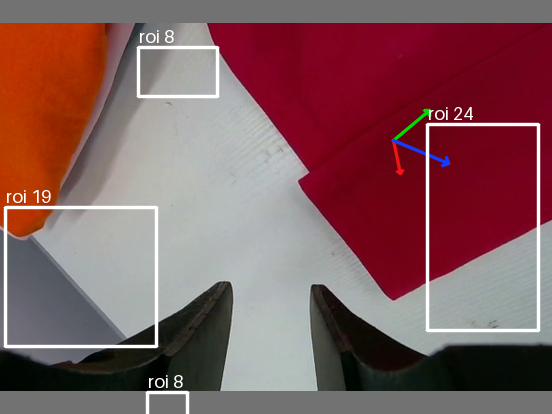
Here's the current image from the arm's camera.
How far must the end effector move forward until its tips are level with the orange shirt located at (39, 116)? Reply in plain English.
The approach-axis offset between the TCP and the orange shirt located at (39, 116) is 9.9 centimetres.
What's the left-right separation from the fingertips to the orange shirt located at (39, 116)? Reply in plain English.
The side offset from the fingertips to the orange shirt located at (39, 116) works out to 13.0 centimetres left.
